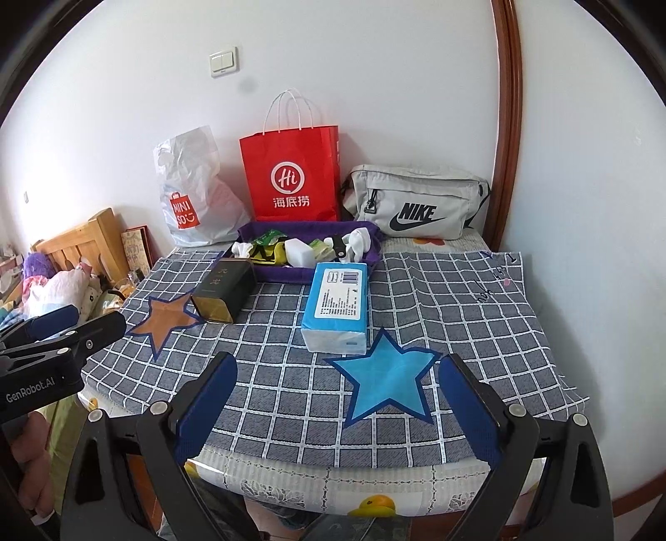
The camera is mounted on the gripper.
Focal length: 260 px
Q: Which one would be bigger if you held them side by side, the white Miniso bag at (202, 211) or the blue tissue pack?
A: white Miniso bag
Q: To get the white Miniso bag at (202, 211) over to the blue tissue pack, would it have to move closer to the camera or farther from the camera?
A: closer
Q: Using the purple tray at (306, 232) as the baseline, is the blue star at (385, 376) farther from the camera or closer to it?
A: closer
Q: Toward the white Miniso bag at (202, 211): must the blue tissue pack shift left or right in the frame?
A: left
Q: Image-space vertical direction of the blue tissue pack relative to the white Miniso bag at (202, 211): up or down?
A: down
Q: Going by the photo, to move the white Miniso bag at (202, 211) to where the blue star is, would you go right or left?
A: right
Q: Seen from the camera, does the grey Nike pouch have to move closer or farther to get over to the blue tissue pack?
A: closer
